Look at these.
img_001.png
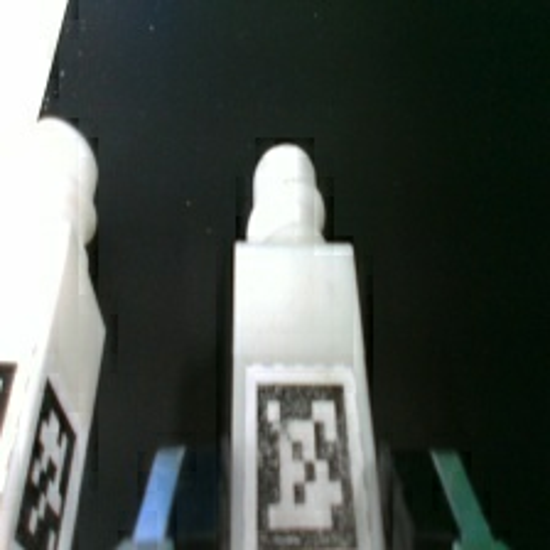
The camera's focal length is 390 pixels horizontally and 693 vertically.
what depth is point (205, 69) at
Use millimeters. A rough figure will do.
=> The depth is 158 mm.
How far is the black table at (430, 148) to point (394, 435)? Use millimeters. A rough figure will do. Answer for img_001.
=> Approximately 73 mm.
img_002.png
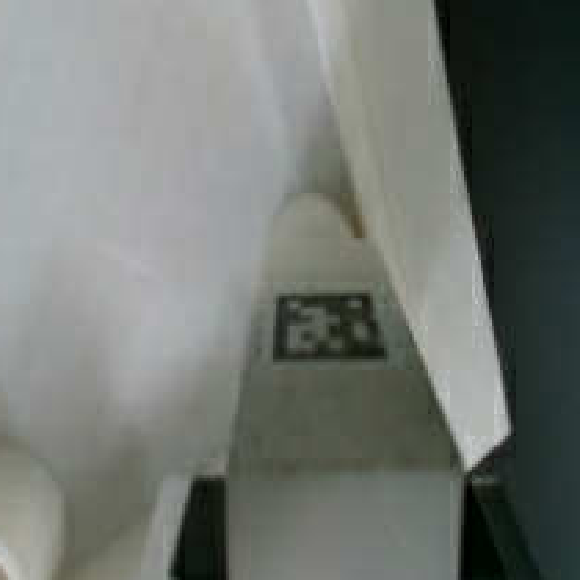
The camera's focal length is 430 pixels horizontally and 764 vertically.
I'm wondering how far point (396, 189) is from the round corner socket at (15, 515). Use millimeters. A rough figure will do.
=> Roughly 130 mm.
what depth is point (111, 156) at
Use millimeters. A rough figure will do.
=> 135 mm, roughly.
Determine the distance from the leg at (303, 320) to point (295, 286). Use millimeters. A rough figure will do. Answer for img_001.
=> Around 5 mm.
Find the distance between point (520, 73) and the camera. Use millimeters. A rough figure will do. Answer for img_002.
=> It's 141 mm away.
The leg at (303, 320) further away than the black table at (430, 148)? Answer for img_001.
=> no
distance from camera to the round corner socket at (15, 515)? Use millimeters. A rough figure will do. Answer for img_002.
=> 141 mm.
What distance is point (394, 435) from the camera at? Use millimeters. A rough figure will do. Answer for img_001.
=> Around 113 mm.
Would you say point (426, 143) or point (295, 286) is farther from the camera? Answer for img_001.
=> Point (426, 143) is the farther one.
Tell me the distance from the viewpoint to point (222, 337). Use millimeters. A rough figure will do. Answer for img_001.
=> Its depth is about 119 mm.
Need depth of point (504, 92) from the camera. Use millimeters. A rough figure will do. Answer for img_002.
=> I'd estimate 142 mm.
